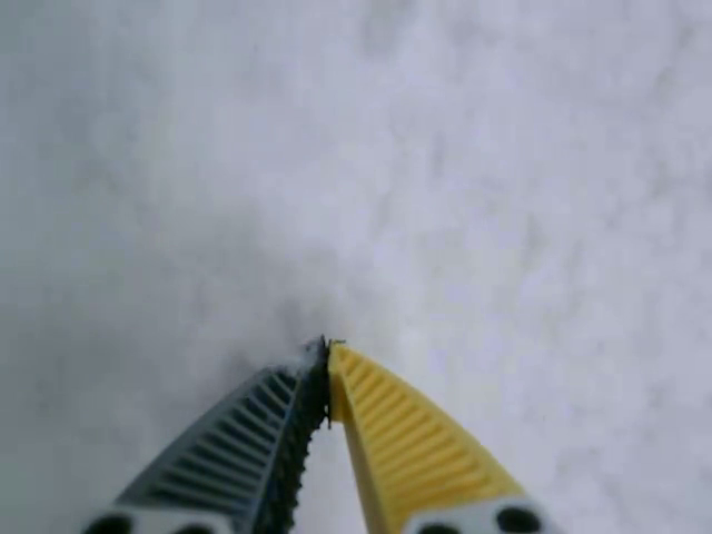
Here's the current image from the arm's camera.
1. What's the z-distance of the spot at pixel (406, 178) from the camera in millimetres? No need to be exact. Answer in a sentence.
From the viewpoint of this photo, the spot at pixel (406, 178) is 118 mm away.
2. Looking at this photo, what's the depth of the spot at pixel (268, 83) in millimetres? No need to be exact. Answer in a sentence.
From where the picture was taken, the spot at pixel (268, 83) is about 115 mm away.
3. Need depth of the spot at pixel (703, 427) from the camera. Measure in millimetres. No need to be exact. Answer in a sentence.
The depth of the spot at pixel (703, 427) is 126 mm.
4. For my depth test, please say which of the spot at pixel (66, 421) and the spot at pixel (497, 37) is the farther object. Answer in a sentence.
Depth comparison of the spot at pixel (66, 421) and the spot at pixel (497, 37): the farther is the spot at pixel (66, 421).
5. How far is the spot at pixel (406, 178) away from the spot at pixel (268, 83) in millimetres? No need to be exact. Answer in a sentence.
The segment joining the spot at pixel (406, 178) and the spot at pixel (268, 83) has a length of 38 mm.
